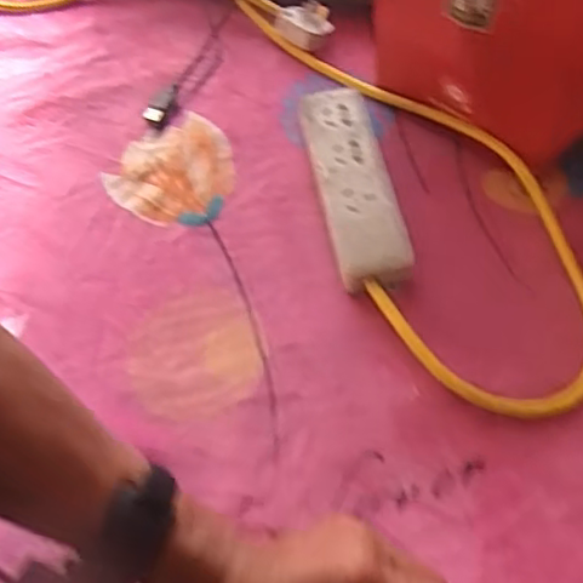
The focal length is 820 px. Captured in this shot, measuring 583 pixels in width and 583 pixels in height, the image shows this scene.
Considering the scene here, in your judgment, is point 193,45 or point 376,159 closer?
point 376,159

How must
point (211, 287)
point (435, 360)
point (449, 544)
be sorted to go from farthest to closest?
point (211, 287) → point (435, 360) → point (449, 544)

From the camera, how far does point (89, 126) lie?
29.00 inches

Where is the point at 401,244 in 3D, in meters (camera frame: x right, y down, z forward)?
(0.083, -0.036, 0.611)

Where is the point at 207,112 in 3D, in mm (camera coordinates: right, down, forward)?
(-76, -163, 736)

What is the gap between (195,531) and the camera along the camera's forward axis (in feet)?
1.526

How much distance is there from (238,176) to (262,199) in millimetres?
35

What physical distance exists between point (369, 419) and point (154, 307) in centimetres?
18.6

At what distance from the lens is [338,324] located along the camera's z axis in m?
0.608

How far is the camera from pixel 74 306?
0.635 m

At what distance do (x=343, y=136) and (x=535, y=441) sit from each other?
0.924 ft

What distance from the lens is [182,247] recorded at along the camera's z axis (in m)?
0.660

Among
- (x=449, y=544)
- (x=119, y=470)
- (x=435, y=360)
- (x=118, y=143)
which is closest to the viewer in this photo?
(x=119, y=470)

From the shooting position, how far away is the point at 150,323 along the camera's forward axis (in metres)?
0.625

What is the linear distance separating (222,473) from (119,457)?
10.9cm

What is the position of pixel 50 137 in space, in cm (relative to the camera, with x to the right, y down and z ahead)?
(-21.3, -13.7, 73.2)

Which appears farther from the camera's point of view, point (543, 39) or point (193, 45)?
point (193, 45)

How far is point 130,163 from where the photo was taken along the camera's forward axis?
71.2cm

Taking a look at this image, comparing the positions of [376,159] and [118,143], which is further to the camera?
[118,143]

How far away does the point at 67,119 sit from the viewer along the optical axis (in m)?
0.739

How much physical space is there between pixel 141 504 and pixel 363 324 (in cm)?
21.5

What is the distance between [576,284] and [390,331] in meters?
0.143

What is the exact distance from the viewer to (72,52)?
786 millimetres
